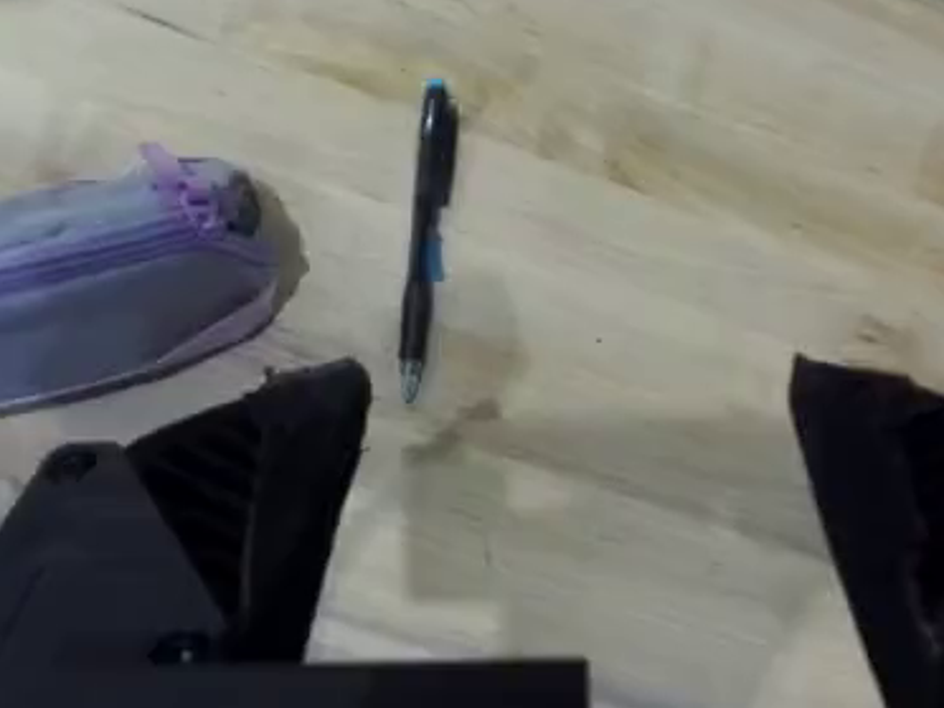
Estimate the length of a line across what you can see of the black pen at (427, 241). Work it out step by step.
Real size ≈ 14.7 cm
Opposite edges: (412, 402), (443, 81)
Size in pixels = √((443 − 412)² + (402 − 81)²) = 322 px
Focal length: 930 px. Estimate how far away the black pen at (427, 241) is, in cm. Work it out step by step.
Distance = focal length × real size ÷ size in pixels = 930 × 14.7 ÷ 322 = 42.5 cm
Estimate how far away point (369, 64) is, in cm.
43.1
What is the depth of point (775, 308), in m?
0.44
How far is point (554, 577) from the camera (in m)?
0.41
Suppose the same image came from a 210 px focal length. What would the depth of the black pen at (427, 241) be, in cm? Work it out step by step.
Distance = focal length × real size ÷ size in pixels = 210 × 14.7 ÷ 322 = 9.6 cm
